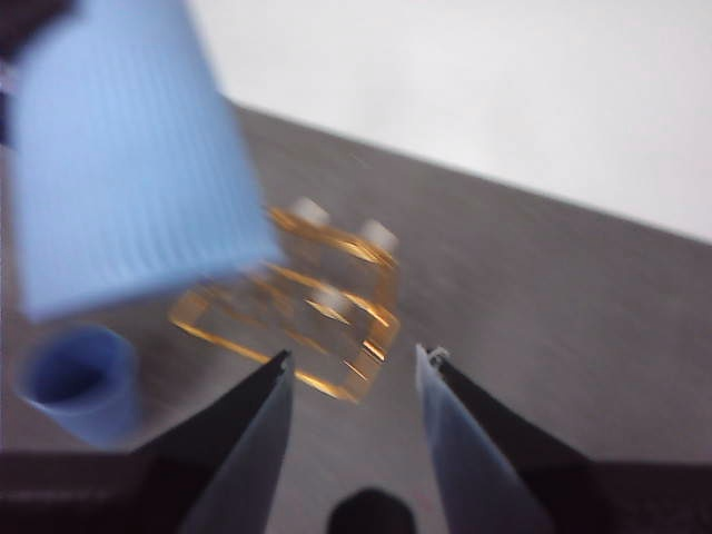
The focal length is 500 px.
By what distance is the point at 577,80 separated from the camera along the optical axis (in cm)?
66.8

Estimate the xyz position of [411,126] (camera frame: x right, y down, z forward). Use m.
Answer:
(0.074, -0.224, 0.808)

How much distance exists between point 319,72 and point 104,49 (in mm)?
702

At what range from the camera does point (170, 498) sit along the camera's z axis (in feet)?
0.199

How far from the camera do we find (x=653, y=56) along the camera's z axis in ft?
2.023

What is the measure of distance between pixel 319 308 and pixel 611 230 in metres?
0.458

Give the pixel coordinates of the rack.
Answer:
[323,306]

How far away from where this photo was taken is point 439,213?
0.748 metres

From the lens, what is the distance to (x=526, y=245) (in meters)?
0.716

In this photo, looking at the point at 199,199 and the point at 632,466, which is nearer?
the point at 632,466

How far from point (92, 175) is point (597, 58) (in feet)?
2.205

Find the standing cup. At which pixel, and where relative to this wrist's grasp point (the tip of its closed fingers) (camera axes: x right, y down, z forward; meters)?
(76, 382), offset (-0.277, 0.086, 0.350)

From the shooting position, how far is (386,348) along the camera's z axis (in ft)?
1.911

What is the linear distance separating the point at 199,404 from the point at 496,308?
36.7cm

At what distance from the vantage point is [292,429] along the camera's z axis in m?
0.509

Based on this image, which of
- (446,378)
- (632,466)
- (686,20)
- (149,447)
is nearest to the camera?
(632,466)

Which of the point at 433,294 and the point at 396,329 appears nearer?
the point at 396,329

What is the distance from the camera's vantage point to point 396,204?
2.472 feet

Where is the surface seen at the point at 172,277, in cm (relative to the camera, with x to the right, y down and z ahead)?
(-4.8, 0.3, 12.6)
